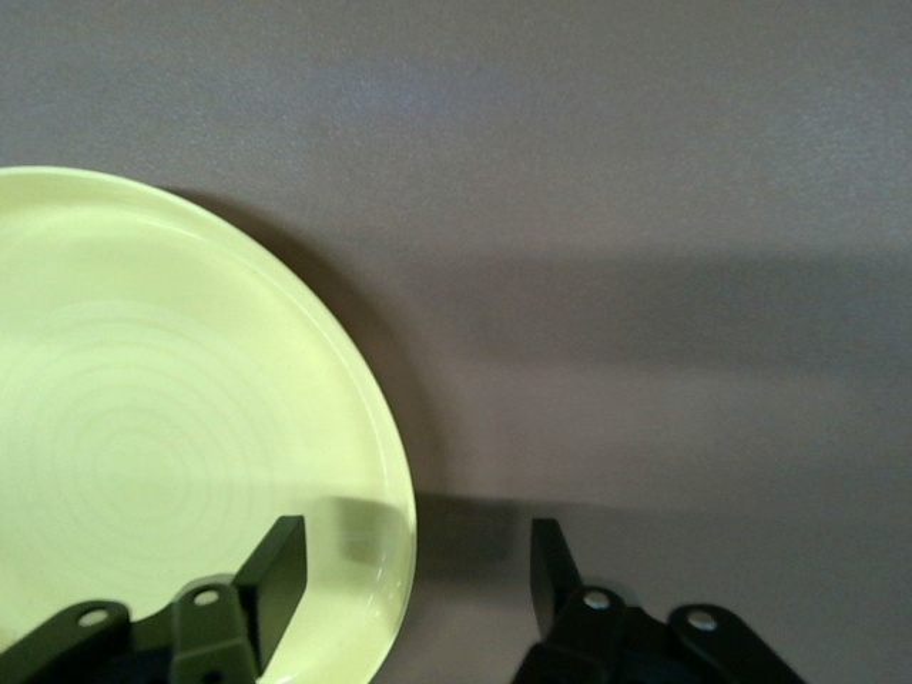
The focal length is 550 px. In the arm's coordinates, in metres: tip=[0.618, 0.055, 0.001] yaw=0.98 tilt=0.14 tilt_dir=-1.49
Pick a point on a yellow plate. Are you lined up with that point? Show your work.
Yellow plate: pixel (188, 402)
Going straight down, the gripper lands at: (423, 544)
Gap right in the picture ≈ -0.069 m
Gap up in the picture ≈ 0.043 m
Picture right, in the arm's axes = (cos(yaw), sin(yaw)) = (cos(0.98), sin(0.98)) = (0.557, 0.830)
Picture up, in the arm's axes = (-sin(yaw), cos(yaw)) = (-0.830, 0.557)
Move = gap right × picture right + gap up × picture up = -0.069 × (0.557, 0.830) + 0.043 × (-0.830, 0.557) = (-0.074, -0.033) m
New position = tip + move = (0.618, 0.055) + (-0.074, -0.033) = (0.544, 0.022) m
Length of the move = √((-0.074)² + (-0.033)²) = 0.081 m
Lined up (within 0.02 m)? 0.081 ≥ 0.02, so no
